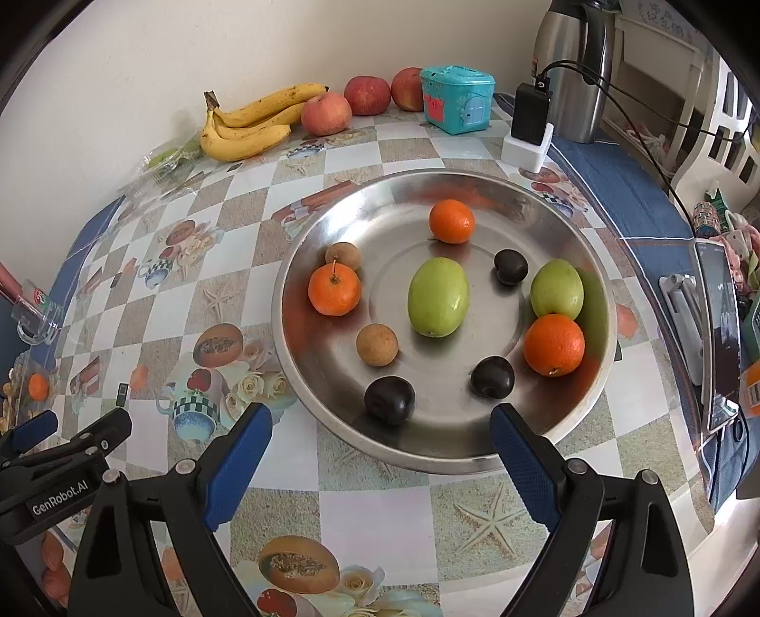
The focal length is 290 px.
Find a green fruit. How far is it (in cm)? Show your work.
Location: (439, 290)
Edges: (438, 257), (438, 337)
Span in pixels = 337 - 257 = 80 px
Physical span ~ 4.9 cm
Depth = focal length * physical span / span in pixels = 290 * 4.9 / 80 = 17.8 cm
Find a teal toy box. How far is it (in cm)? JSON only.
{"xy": [457, 95], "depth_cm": 25.4}
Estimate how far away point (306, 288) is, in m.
0.201
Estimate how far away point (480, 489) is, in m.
0.141
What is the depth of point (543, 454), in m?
0.072
